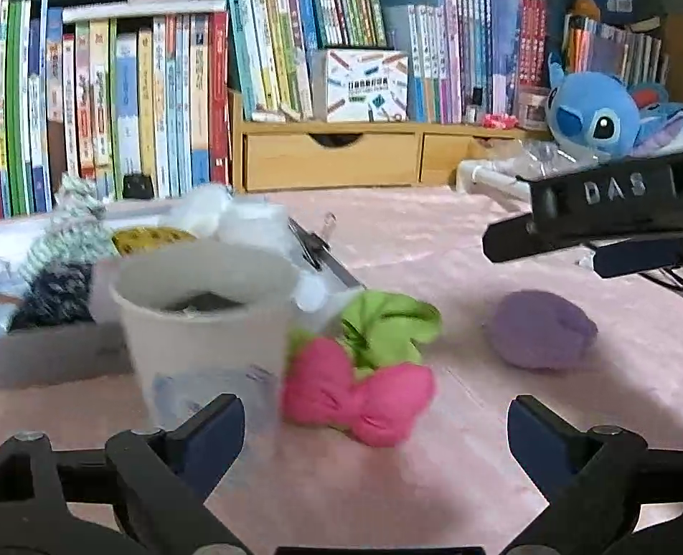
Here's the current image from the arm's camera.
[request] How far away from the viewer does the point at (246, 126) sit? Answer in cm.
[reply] Approximately 62.8 centimeters.
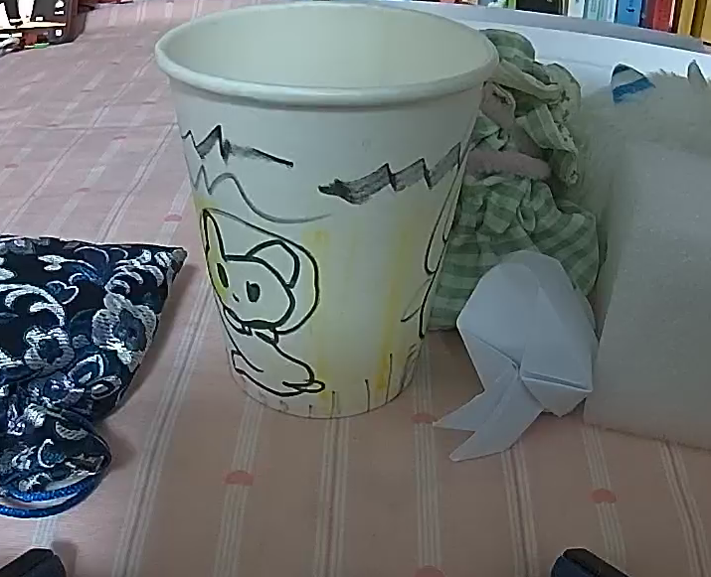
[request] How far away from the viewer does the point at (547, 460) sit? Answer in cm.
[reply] Approximately 17.6 centimeters.
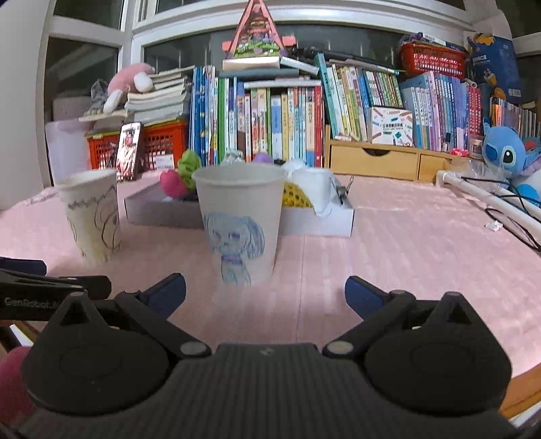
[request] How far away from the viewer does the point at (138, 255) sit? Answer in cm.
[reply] Approximately 24.2 centimeters.
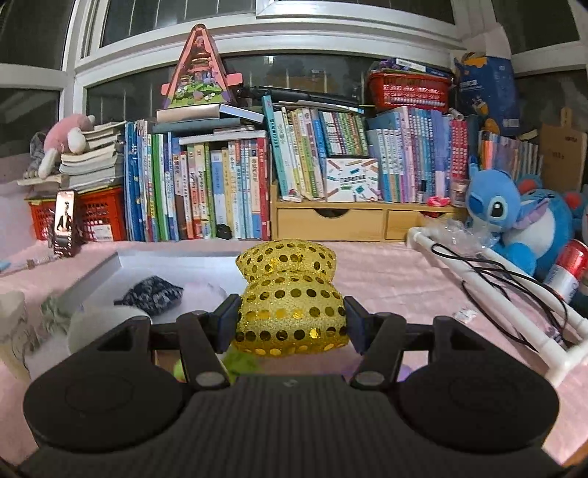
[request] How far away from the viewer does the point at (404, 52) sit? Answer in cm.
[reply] Approximately 62.7 centimeters.
